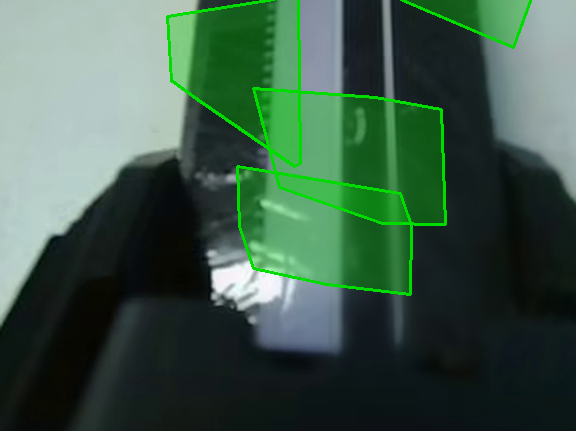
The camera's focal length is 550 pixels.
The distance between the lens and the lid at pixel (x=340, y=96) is 3.7in.
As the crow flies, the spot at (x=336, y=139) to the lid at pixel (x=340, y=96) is 0.3in.
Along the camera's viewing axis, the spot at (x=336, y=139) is 3.6in out.
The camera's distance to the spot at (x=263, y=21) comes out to 4.1in.
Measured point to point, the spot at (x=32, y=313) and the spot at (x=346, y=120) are 2.2in apart.
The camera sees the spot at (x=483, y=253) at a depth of 3.2in.
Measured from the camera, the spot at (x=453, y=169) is 3.4in away.
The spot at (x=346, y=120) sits 3.6in from the camera.
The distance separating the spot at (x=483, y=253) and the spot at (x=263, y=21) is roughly 2.3in.
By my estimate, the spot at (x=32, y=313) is 3.0in from the camera.
